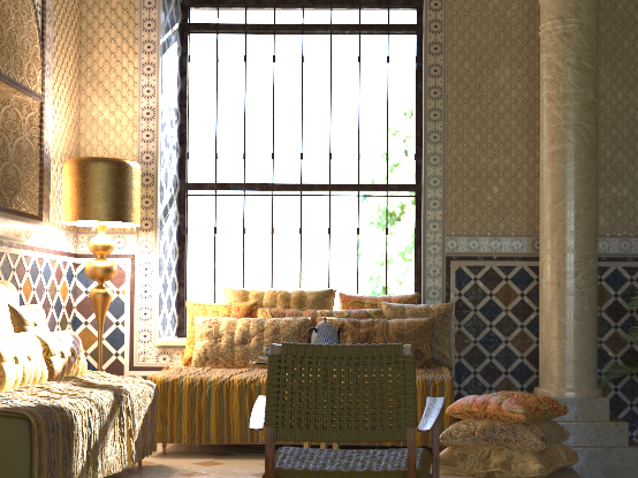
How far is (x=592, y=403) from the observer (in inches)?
374

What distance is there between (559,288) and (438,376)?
1.46 m

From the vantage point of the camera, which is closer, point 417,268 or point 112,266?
point 112,266

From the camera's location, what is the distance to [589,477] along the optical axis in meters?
9.16

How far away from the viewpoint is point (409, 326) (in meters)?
9.97

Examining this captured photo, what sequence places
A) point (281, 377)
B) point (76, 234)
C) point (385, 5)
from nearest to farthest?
point (281, 377), point (76, 234), point (385, 5)

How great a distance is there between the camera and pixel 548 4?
9983 millimetres

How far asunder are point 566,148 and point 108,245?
455cm

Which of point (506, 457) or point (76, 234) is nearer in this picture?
point (506, 457)

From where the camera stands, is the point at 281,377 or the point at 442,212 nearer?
the point at 281,377

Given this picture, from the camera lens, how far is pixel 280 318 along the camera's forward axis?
33.5 feet

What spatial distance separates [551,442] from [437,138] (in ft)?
12.0

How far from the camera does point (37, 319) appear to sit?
8.47 metres

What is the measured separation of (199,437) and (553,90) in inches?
186

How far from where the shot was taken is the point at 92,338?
1101cm

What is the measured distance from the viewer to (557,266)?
9.71m

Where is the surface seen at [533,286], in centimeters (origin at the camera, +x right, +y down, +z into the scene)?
(226, 50, 1059)

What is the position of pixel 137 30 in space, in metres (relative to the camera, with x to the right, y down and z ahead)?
(-1.92, -2.21, 11.20)

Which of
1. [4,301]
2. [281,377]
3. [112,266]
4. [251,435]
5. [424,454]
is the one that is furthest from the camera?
[112,266]

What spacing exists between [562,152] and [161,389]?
174 inches

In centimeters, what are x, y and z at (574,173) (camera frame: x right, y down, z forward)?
(246, -64, 973)

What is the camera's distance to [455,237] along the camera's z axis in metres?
10.7

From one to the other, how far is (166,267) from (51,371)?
3.41 meters
